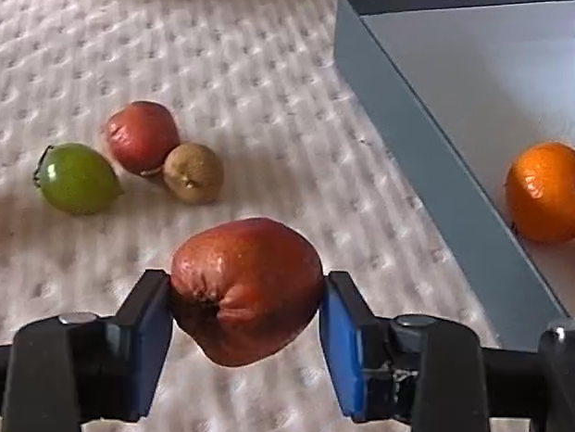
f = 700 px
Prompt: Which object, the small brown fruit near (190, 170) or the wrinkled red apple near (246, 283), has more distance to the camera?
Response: The small brown fruit.

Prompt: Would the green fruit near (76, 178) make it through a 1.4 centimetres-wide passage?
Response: No.

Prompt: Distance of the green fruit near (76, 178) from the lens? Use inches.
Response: 10.1 inches.

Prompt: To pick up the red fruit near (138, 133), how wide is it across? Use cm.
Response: 2.9 centimetres.

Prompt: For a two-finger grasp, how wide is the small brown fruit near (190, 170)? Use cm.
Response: 2.4 centimetres.

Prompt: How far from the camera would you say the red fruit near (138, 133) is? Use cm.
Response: 27.3 centimetres.

